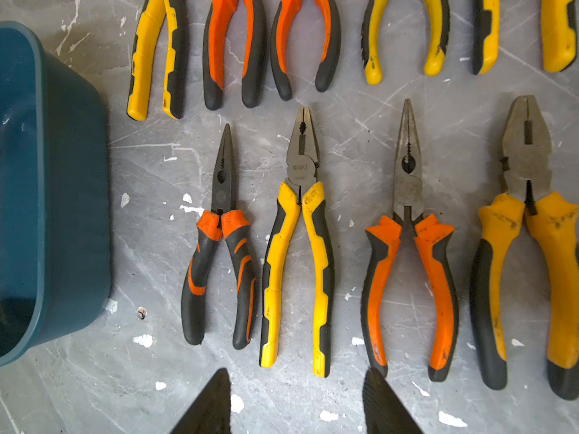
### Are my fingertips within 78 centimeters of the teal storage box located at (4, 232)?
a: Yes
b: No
a: Yes

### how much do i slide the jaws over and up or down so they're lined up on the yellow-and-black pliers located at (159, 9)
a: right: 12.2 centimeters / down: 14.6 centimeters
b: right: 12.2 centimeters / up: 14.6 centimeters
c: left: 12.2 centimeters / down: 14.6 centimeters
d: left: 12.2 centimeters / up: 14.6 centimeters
d: left: 12.2 centimeters / up: 14.6 centimeters

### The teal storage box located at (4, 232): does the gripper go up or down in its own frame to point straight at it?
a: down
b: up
a: down

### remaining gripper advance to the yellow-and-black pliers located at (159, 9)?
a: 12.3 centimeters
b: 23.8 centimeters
b: 23.8 centimeters

